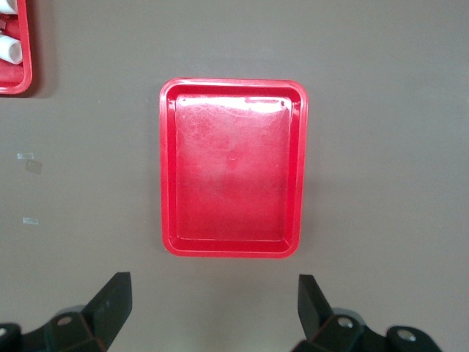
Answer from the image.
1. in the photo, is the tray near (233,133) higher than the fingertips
yes
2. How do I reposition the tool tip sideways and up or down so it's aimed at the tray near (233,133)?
right: 9 mm, up: 98 mm
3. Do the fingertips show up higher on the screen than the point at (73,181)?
no
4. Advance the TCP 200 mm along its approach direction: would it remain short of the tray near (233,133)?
yes
